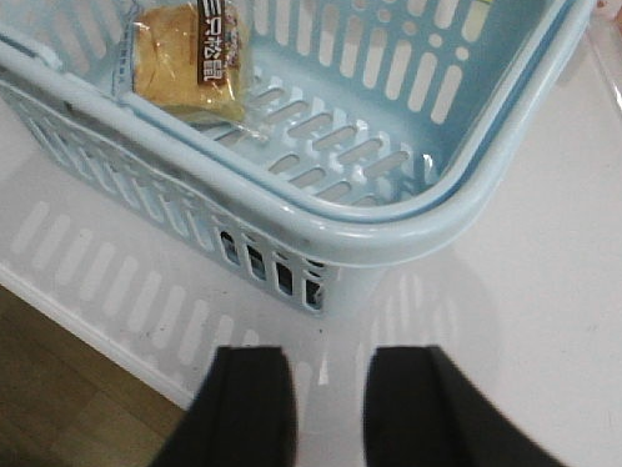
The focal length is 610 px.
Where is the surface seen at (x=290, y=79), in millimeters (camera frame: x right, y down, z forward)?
(-16, -121, 481)

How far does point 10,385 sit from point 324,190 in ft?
3.177

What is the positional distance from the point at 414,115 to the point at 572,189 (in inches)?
5.12

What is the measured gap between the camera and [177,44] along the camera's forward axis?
1.356ft

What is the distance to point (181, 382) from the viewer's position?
377 mm

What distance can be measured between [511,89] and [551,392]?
21.6cm

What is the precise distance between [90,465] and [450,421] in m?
1.151

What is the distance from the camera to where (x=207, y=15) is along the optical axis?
1.338 ft

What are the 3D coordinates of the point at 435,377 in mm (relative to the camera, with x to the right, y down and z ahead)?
(21, 24, 104)

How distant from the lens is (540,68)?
0.259m

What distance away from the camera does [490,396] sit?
382mm

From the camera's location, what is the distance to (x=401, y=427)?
0.092m

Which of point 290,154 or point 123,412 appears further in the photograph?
point 123,412

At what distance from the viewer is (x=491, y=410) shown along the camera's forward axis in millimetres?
93

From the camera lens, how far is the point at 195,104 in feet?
1.351

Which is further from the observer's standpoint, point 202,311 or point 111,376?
point 111,376

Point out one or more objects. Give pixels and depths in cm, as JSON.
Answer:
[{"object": "tissue", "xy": [281, 277], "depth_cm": 36.4}, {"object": "bread", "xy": [185, 51], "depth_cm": 41.1}, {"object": "basket", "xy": [420, 222], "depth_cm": 22.0}]

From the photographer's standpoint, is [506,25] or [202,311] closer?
[506,25]
